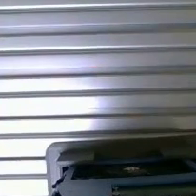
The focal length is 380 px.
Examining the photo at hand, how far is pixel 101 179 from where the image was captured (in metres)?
0.262

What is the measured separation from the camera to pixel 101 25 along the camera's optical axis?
35.8 centimetres

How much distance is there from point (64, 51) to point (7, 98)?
0.071 meters

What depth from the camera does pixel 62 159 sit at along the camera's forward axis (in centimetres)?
33.0

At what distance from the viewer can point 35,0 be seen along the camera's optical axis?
1.177ft

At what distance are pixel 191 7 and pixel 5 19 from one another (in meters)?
0.178

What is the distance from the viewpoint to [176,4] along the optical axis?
1.168ft

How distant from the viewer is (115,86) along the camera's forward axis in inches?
14.10

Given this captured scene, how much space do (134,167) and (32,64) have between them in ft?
0.455

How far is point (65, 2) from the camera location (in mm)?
358

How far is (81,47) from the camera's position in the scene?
1.180ft

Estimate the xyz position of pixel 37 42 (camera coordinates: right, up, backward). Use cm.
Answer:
(-5.8, 5.3, -35.9)

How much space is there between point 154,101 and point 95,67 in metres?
0.065

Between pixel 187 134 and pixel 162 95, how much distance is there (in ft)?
0.145

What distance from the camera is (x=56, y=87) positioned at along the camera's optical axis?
361 millimetres

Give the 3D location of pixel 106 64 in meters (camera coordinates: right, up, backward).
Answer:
(0.008, 0.032, -0.358)

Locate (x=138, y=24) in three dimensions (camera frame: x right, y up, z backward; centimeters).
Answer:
(3.8, 7.0, -35.7)
